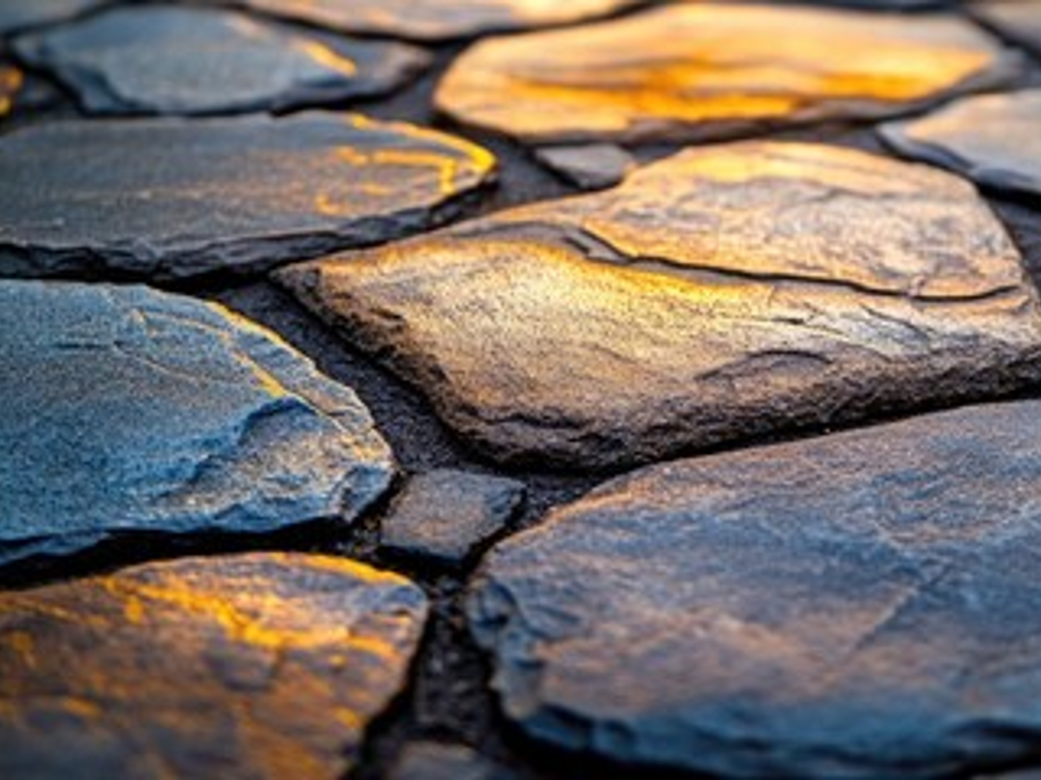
The actual length of the paving stone at x=701, y=307 is close to 272 millimeters.
Along the camera's viewing axis, the paving stone at x=701, y=307 is 759 millimeters out.
